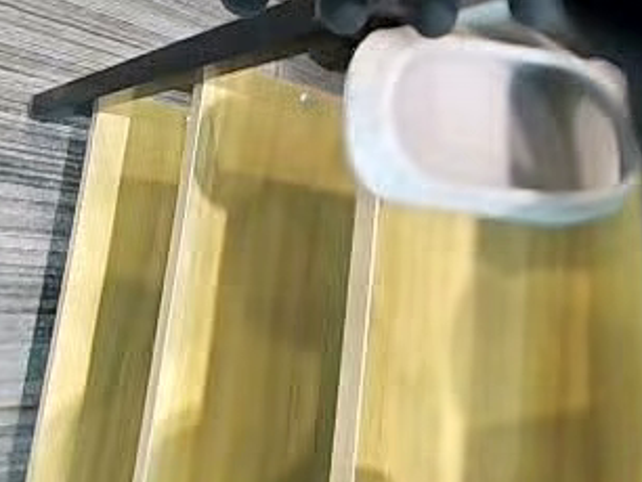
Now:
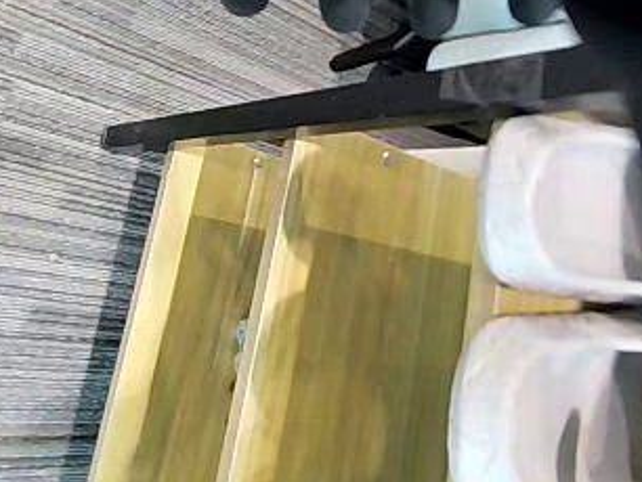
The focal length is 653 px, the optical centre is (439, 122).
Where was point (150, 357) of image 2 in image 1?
[87, 327]
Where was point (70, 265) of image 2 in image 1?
[5, 236]
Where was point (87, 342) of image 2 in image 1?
[30, 312]
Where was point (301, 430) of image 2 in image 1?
[230, 374]
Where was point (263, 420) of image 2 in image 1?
[187, 365]
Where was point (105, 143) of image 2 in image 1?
[33, 112]
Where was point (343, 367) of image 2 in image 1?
[271, 311]
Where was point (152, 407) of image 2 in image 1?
[95, 370]
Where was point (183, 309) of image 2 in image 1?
[120, 271]
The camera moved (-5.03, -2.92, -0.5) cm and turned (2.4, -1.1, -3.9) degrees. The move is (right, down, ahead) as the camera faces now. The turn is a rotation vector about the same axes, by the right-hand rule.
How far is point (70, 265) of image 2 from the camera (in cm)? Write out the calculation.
In image 1: (5, 236)
Lens distortion: small
Corrected for the turn = (5, 236) rotated by (-2.4, 1.1, 3.9) degrees = (12, 233)
Disparity in x = 12 - 70 = -58 px
Pixels from centre = 12 - 439 = -427 px
Depth = (focal length * move right - pixels from centre * move ahead) / disparity = (653 * (-5.03) - (-427) * (-0.5)) / (-58) = (-3284.59 - 213.5) / (-58) = -3498.09 / (-58) = 60.3 cm
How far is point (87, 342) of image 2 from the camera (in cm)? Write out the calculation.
In image 1: (30, 312)
Lens distortion: small
Corrected for the turn = (30, 312) rotated by (-2.4, 1.1, 3.9) degrees = (30, 312)
Disparity in x = 30 - 87 = -57 px
Pixels from centre = 30 - 439 = -409 px
Depth = (focal length * move right - pixels from centre * move ahead) / disparity = (653 * (-5.03) - (-409) * (-0.5)) / (-57) = (-3284.59 - 204.5) / (-57) = -3489.09 / (-57) = 61.2 cm
